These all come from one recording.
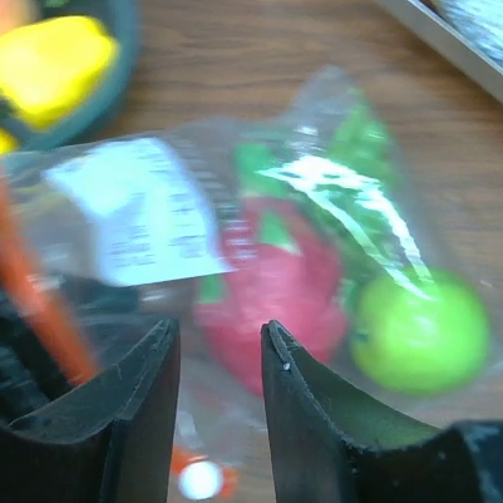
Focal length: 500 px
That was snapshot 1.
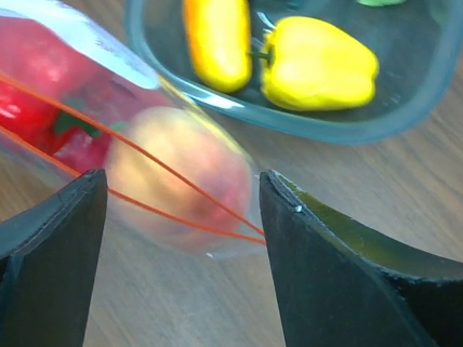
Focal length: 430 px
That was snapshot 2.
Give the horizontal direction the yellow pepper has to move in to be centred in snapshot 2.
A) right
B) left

B) left

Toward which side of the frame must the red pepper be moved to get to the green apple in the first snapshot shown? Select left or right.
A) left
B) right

B) right

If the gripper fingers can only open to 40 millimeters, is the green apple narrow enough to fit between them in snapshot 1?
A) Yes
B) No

B) No

